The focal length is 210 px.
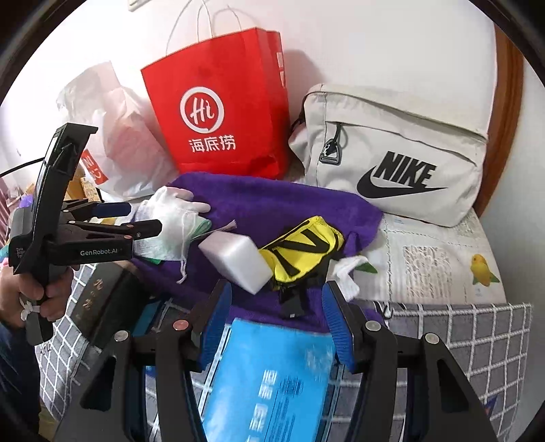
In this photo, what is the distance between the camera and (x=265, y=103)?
26.3cm

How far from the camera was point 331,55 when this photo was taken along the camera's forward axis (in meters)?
0.276

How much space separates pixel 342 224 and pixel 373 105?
179 millimetres

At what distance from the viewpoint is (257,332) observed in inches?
6.04

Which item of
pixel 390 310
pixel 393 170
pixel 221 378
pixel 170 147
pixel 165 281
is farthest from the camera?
pixel 170 147

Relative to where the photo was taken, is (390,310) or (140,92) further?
(140,92)

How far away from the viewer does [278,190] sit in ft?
1.071

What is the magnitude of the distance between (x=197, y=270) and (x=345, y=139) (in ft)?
0.899

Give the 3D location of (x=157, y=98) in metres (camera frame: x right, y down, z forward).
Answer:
(-0.215, -0.238, 0.275)

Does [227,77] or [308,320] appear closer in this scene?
[308,320]

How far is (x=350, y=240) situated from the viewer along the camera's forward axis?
9.23 inches

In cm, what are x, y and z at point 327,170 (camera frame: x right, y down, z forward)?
(7.4, -9.0, 29.4)

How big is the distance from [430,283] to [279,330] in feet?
0.684

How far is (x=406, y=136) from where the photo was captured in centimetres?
23.0

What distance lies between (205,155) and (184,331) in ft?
1.147

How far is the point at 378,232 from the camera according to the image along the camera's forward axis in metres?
0.278

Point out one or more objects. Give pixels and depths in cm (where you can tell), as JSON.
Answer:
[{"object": "white wall", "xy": [375, 44]}, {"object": "beige canvas Nike bag", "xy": [392, 153], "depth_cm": 24.3}, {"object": "grey grid-patterned cloth", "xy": [470, 340]}]

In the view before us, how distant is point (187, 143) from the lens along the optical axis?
342 mm
